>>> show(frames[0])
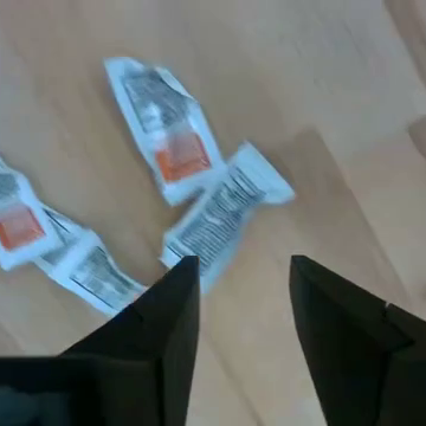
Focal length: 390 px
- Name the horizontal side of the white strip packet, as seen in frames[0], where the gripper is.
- Right
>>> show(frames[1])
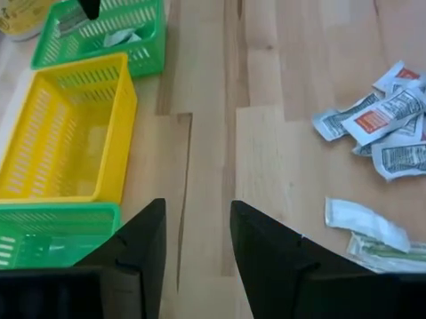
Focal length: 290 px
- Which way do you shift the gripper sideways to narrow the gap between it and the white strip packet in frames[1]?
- Right
